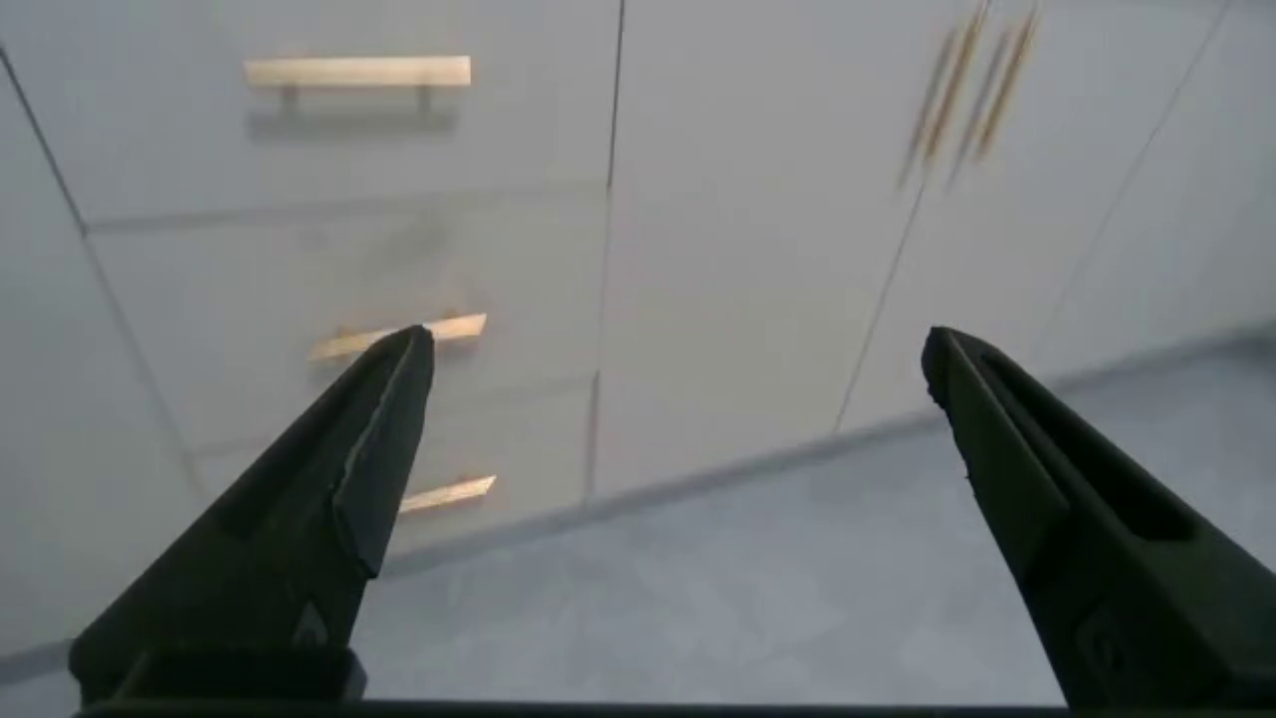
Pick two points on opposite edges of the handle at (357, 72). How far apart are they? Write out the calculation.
Actual span: about 15.1 cm
Edge pixels: (246, 74), (469, 71)
Apparent span = sqrt((469 - 246)^2 + (74 - 71)^2) = 223 px
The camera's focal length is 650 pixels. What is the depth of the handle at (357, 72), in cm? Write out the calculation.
Depth = focal length * actual span / apparent span = 650 * 15.1 / 223 = 44.0 cm
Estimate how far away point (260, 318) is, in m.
0.549
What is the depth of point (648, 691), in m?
0.767
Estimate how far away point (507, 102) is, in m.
0.530
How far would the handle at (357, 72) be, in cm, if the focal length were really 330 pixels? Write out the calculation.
Depth = focal length * actual span / apparent span = 330 * 15.1 / 223 = 22.3 cm
